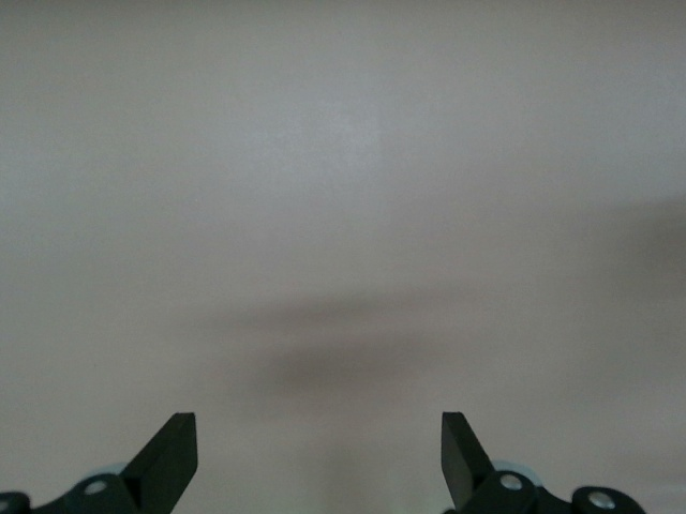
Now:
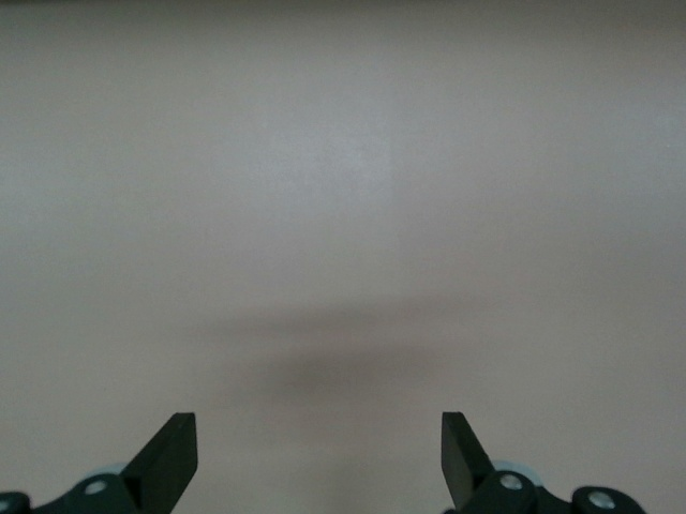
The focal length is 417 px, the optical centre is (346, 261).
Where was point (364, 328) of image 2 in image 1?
[362, 315]
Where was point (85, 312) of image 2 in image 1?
[77, 308]
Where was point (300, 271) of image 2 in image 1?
[294, 259]
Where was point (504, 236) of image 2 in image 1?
[501, 216]
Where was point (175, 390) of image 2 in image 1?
[171, 385]
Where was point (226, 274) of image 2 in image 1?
[219, 265]
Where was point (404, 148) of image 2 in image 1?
[396, 130]
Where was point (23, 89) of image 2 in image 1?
out of view
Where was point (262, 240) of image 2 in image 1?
[254, 229]
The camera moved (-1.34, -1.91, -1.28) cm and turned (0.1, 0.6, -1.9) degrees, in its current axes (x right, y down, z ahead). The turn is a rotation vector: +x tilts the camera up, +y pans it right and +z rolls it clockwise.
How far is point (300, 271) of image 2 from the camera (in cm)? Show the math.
In image 1: (294, 259)
Lens distortion: small
Corrected for the turn = (294, 259) rotated by (-0.1, -0.6, 1.9) degrees = (290, 258)
Disparity in y = 258 − 271 = -13 px
Pixels from centre = 258 − 261 = -3 px
Depth = (focal length × move down − pixels from centre × move ahead) / disparity = (417 × (-1.91) − (-3) × (-1.28)) / (-13) = (-796.47 − 3.84) / (-13) = -800.31 / (-13) = 61.6 cm
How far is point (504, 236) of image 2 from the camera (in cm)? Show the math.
In image 1: (501, 216)
Lens distortion: small
Corrected for the turn = (501, 216) rotated by (-0.1, -0.6, 1.9) degrees = (497, 222)
Disparity in y = 222 − 236 = -14 px
Pixels from centre = 222 − 261 = -39 px
Depth = (focal length × move down − pixels from centre × move ahead) / disparity = (417 × (-1.91) − (-39) × (-1.28)) / (-14) = (-796.47 − 49.92) / (-14) = -846.39 / (-14) = 60.5 cm
